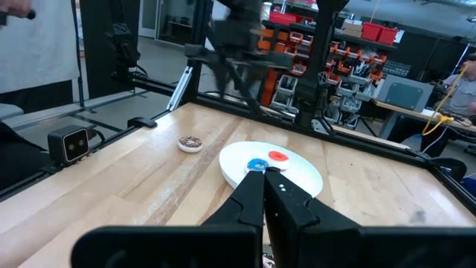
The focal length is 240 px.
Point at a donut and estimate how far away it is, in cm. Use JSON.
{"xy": [190, 146], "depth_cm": 48.1}
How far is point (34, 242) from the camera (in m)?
0.247
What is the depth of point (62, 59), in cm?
204.3
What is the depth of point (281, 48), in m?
2.459
